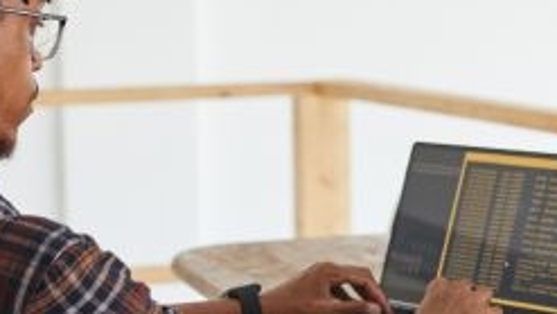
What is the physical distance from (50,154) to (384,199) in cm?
113

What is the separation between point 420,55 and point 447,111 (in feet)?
7.82

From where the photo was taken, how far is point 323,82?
375cm

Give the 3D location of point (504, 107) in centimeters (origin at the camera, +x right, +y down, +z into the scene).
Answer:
(39, -9, 282)

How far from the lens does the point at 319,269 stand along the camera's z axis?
1624 mm

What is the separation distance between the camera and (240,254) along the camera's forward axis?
2036mm

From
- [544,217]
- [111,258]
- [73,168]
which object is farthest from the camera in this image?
[73,168]

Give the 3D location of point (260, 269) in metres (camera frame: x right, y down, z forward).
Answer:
(-0.02, 0.13, 1.92)

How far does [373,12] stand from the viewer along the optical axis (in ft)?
17.6

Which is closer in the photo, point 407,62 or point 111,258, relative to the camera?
point 111,258

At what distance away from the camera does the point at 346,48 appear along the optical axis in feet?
17.5

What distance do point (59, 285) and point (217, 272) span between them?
32.4 inches

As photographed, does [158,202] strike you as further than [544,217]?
Yes

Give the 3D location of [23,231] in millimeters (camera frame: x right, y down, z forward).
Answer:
(-170, 50, 1101)

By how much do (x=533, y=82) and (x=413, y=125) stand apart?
48 centimetres

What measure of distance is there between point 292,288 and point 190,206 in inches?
138

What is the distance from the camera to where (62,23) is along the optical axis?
1312mm

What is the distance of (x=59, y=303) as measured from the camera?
1.09 m

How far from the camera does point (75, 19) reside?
4944mm

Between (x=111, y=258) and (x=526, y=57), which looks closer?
(x=111, y=258)

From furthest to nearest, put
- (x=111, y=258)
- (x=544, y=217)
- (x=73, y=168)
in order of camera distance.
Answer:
(x=73, y=168), (x=544, y=217), (x=111, y=258)

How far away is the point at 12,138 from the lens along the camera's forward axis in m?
1.27

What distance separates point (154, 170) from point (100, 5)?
53 cm
